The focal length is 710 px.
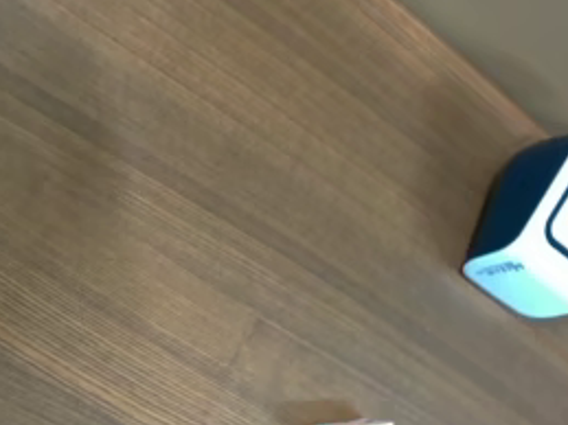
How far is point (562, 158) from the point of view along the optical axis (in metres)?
0.533

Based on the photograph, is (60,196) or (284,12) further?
(284,12)

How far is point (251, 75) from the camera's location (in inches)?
19.51

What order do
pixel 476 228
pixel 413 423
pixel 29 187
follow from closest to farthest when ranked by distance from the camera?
pixel 29 187
pixel 413 423
pixel 476 228

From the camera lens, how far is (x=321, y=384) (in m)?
0.483

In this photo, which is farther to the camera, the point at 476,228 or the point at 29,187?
the point at 476,228

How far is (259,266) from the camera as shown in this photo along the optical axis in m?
0.473

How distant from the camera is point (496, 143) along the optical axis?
0.610 m

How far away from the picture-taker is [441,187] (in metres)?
0.570

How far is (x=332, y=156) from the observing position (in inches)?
20.49

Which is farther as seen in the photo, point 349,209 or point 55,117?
point 349,209

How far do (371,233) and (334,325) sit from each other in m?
0.074

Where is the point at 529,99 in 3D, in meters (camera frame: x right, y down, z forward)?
(0.195, -0.091, 0.627)

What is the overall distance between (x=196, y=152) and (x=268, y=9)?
4.90 inches

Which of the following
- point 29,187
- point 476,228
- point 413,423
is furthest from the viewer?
point 476,228

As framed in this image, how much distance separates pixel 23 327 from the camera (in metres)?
0.382

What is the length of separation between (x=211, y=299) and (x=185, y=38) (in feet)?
0.568

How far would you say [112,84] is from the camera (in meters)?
0.439

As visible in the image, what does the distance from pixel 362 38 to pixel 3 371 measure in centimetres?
35.4

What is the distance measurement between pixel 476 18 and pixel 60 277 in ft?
1.219

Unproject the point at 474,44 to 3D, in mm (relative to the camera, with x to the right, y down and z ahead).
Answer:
(145, -131, 598)

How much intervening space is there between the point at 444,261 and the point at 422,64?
0.154 meters

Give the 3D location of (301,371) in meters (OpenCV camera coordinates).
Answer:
(0.010, 0.105, 0.476)
